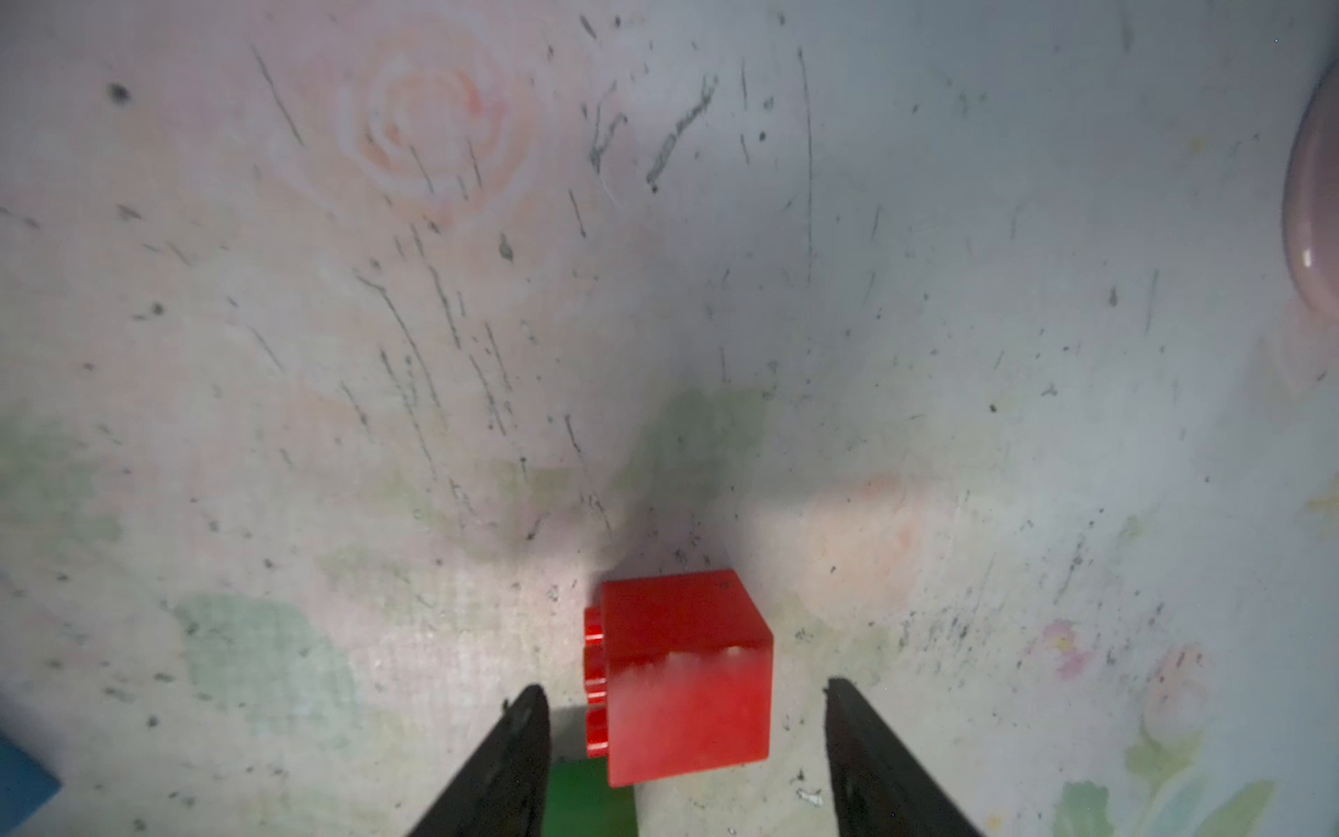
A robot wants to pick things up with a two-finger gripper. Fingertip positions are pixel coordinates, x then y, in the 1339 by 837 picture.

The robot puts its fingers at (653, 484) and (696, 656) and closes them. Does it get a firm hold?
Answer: No

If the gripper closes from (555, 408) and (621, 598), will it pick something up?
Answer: No

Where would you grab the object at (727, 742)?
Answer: [[527, 714], [796, 660]]

